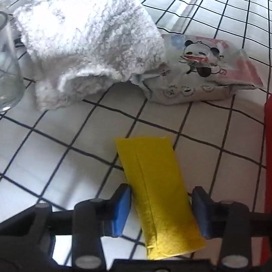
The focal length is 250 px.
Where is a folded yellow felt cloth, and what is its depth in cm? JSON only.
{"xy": [161, 189], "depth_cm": 14.5}
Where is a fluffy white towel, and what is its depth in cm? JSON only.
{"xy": [87, 38], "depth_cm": 21.5}
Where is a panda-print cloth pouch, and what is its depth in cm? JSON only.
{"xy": [202, 68], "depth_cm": 23.1}
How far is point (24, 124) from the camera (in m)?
0.19
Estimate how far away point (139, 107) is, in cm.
21.8
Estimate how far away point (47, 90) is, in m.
0.20
